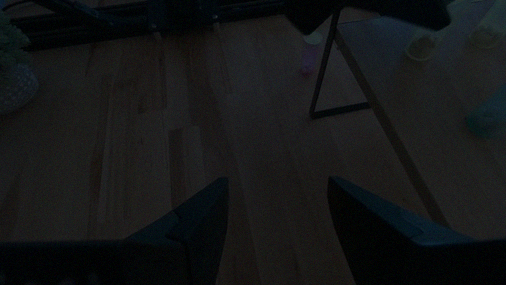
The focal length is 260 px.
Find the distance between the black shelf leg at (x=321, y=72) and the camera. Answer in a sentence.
From the lens, the black shelf leg at (x=321, y=72) is about 29.3 centimeters away.
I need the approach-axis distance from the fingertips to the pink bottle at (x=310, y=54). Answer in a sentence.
The remaining forward travel before the fingers are even with the pink bottle at (x=310, y=54) is 30.1 centimeters.
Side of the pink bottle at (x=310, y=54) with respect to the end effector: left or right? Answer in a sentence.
The pink bottle at (x=310, y=54) is positioned to the gripper's right.
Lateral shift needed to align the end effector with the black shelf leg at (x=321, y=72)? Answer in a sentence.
The horizontal offset in the image from the tool tip to the black shelf leg at (x=321, y=72) is 6.1 centimeters to the right.
